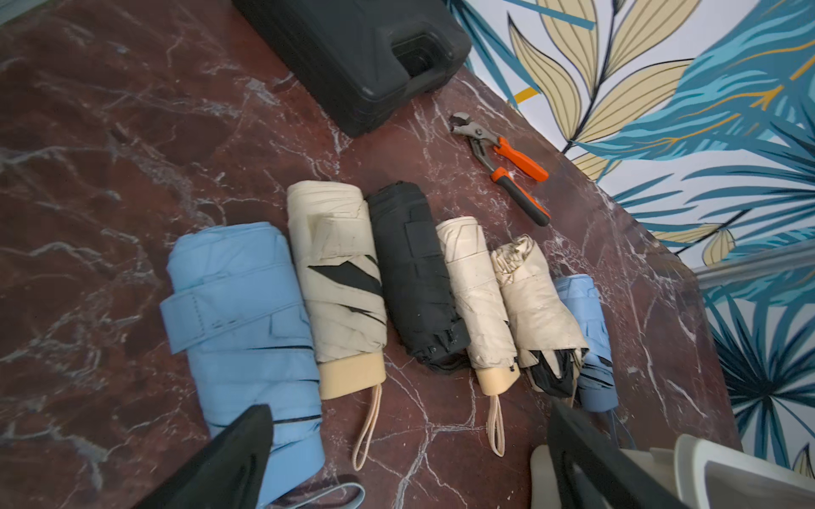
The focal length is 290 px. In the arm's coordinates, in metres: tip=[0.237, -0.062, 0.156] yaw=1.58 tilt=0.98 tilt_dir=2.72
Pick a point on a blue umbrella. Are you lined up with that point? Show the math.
Blue umbrella: pixel (242, 309)
Going straight down, the gripper lands at: (312, 397)
Gap right in the image ~ -0.050 m
Gap up in the image ~ 0.048 m
Image right, in the arm's axes = (cos(yaw), sin(yaw)) = (cos(1.58), sin(1.58)) = (-0.009, 1.000)
Image up, in the arm's axes = (-sin(yaw), cos(yaw)) = (-1.000, -0.009)
Move = gap right * image right + gap up * image up = -0.050 * (-0.009, 1.000) + 0.048 * (-1.000, -0.009) = (-0.048, -0.050) m
New position = tip + move = (0.237, -0.062) + (-0.048, -0.050) = (0.189, -0.112) m
Distance to move = sqrt((-0.048)**2 + (-0.050)**2) = 0.069 m
Lined up (within 0.02 m)? 0.069 >= 0.02, so no
